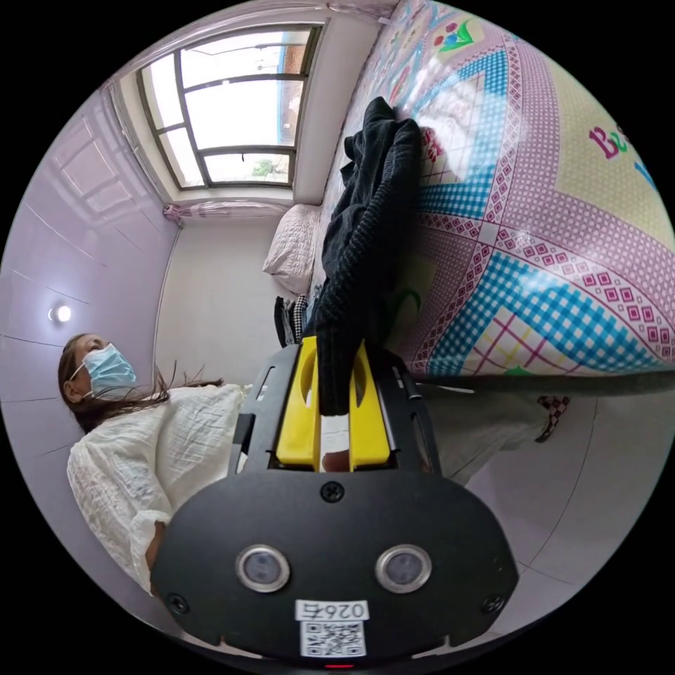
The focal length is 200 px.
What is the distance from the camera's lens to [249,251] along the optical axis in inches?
103.73

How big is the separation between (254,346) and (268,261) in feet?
4.045

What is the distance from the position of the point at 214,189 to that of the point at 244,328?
7.178 ft

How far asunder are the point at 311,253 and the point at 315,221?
476mm

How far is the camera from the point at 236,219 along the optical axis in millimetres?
2442

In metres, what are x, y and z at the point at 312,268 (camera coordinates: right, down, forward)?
(-0.319, -0.931, 2.338)

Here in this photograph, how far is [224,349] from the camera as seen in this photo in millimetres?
2669

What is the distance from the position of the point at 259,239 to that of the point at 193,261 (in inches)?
44.99

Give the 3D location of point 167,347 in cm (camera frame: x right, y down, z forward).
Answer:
(-270.0, 6.3, 245.4)

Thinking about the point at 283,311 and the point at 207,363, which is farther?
the point at 207,363

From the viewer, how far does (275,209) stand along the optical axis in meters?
2.350

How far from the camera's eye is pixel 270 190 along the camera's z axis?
2213mm

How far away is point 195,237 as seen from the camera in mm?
2434

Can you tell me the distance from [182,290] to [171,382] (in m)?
1.442

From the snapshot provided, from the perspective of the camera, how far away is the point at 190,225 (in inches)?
93.96

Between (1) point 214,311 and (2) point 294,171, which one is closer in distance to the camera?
(2) point 294,171

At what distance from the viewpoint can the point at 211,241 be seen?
2.502 m

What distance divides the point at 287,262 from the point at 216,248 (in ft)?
4.400

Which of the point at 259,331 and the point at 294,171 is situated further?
the point at 259,331

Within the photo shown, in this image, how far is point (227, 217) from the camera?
237.0cm

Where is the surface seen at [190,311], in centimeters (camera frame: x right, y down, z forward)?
(-226.7, -48.7, 252.0)
